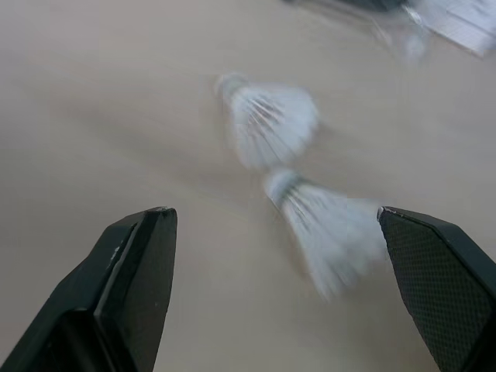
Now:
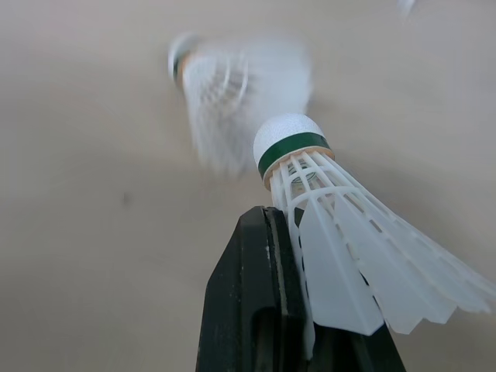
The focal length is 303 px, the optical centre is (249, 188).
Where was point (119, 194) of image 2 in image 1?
[181, 176]
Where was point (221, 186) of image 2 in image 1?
[245, 180]
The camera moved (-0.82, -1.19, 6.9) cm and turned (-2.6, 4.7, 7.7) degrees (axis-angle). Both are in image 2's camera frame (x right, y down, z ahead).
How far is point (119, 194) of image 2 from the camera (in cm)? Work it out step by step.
Match in image 1: (181, 176)
Lens distortion: small
Without the rotation = (181, 176) rotated by (2.6, -4.7, -7.7) degrees = (152, 173)
Parallax in x = 152 - 119 = 33 px
Pixels from centre = 152 - 249 = -97 px
Depth = (focal length · move right - pixels from centre · move ahead) / parallax = (303 · (-0.82) - (-97) · 6.9) / 33 = (-248.46 - (-669.3)) / 33 = 420.84 / 33 = 12.8 cm
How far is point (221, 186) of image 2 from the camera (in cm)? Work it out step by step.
Match in image 1: (245, 180)
Lens distortion: small
Without the rotation = (245, 180) rotated by (2.6, -4.7, -7.7) degrees = (218, 168)
Parallax in y = 168 - 186 = -18 px
Pixels from centre = 168 - 188 = -20 px
Depth = (focal length · move down - pixels from centre · move ahead) / parallax = (303 · (-1.19) - (-20) · 6.9) / (-18) = (-360.57 - (-138)) / (-18) = -222.57 / (-18) = 12.4 cm
